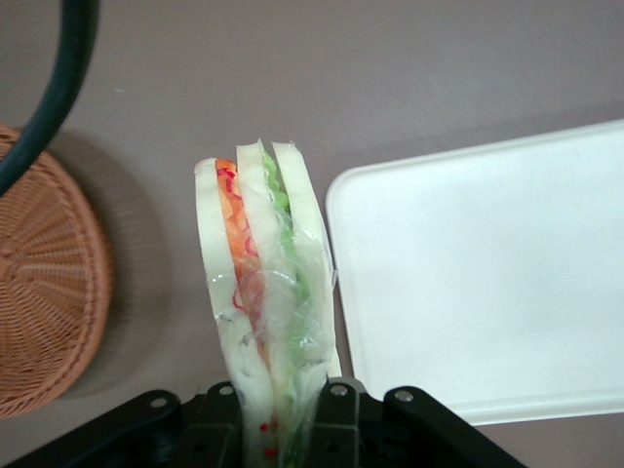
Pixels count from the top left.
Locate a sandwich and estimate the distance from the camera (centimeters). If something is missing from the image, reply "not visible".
(264, 274), 12.2 cm
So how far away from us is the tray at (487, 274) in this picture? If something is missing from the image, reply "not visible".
35.7 cm
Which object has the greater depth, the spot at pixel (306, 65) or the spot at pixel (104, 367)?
the spot at pixel (104, 367)
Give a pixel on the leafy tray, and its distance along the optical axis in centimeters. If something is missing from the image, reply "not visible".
not visible
